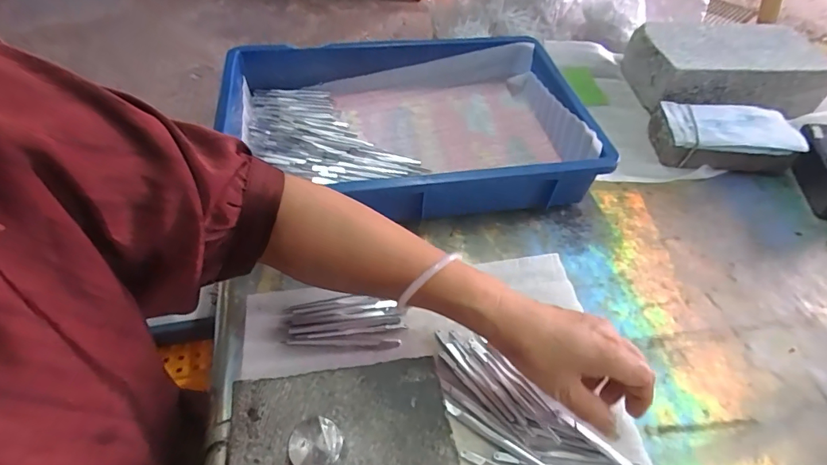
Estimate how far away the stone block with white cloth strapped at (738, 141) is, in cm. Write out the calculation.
Edge pixels: (647, 132), (807, 141)
Real span ≈ 21.2 cm
Span in the image = √((807 − 647)² + (141 − 132)²) = 160 px
Focal length ≈ 460 px
Depth = focal length × real span ÷ span in the image = 460 × 21.2 ÷ 160 = 61.0 cm
